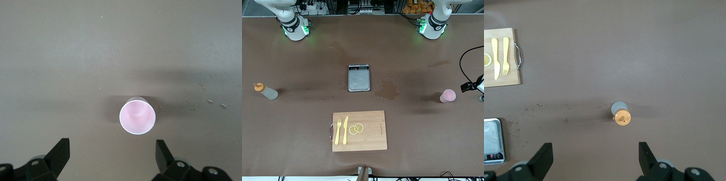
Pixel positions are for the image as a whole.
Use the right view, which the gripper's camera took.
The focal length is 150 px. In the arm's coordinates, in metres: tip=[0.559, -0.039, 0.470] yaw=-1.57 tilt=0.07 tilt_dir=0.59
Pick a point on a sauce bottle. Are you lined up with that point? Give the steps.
Sauce bottle: at (620, 113)
Where the gripper would land: (606, 98)
Offset right in the image ≈ 0.048 m
Offset up in the image ≈ -0.032 m
Image right, in the arm's axes = (cos(yaw), sin(yaw)) = (cos(-1.57), sin(-1.57)) = (0.001, -1.000)
Image up, in the arm's axes = (-sin(yaw), cos(yaw)) = (1.000, 0.001)
Move = offset right × image right + offset up × image up = 0.048 × (0.001, -1.000) + (-0.032) × (1.000, 0.001) = (-0.032, -0.048) m
Goal = tip + move = (0.559, -0.039) + (-0.032, -0.048) = (0.527, -0.087) m
Length of the move = √((-0.032)² + (-0.048)²) = 0.058 m
Lined up (within 0.02 m)? 0.058 ≥ 0.02, so no
